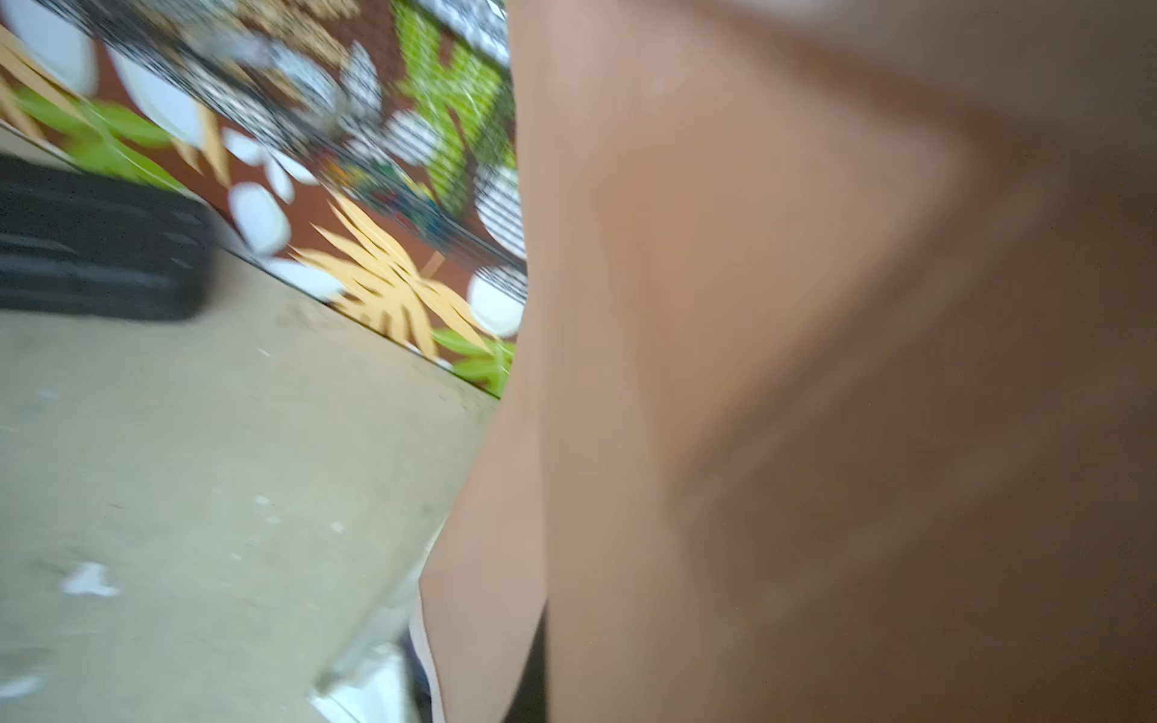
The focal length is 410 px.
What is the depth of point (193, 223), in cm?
43.4
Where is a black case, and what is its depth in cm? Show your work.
Pixel: (106, 244)
Opposite edges: (97, 313), (108, 178)
Size in the image = sqrt((108 - 97)^2 + (313 - 178)^2) = 135 px
True size: about 13.4 cm
Distance = focal length * true size / size in the image = 410 * 13.4 / 135 = 40.7 cm
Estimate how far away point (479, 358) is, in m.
0.571
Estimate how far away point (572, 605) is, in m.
0.089
